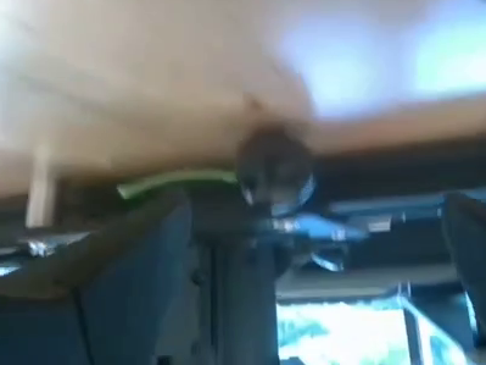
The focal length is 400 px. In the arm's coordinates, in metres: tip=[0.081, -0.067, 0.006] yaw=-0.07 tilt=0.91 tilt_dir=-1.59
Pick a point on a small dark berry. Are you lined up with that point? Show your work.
Small dark berry: at (275, 170)
Spot straight below the gripper: (314, 155)
Offset right in the picture: about -0.011 m
Offset up in the picture: about -0.001 m
Picture right, in the arm's axes = (cos(yaw), sin(yaw)) = (cos(-0.07), sin(-0.07)) = (0.998, -0.070)
Picture up, in the arm's axes = (-sin(yaw), cos(yaw)) = (0.070, 0.998)
Move = offset right * picture right + offset up * picture up = -0.011 * (0.998, -0.070) + (-0.001) * (0.070, 0.998) = (-0.011, 0.000) m
Target = tip + move = (0.081, -0.067) + (-0.011, 0.000) = (0.070, -0.067) m
Distance to move = sqrt((-0.011)^2 + 0.000^2) = 0.011 m
Lined up (within 0.02 m)? 0.011 < 0.02, so yes
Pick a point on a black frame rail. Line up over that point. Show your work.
Black frame rail: at (378, 208)
Spot straight below the gripper: (314, 155)
Offset right in the picture: about 0.026 m
Offset up in the picture: about -0.038 m
Picture right, in the arm's axes = (cos(yaw), sin(yaw)) = (cos(-0.07), sin(-0.07)) = (0.998, -0.070)
Picture up, in the arm's axes = (-sin(yaw), cos(yaw)) = (0.070, 0.998)
Move = offset right * picture right + offset up * picture up = 0.026 * (0.998, -0.070) + (-0.038) * (0.070, 0.998) = (0.023, -0.040) m
Target = tip + move = (0.081, -0.067) + (0.023, -0.040) = (0.104, -0.107) m
Distance to move = sqrt(0.023^2 + (-0.040)^2) = 0.046 m
Lined up before the move (within 0.02 m)? 0.046 >= 0.02, so no
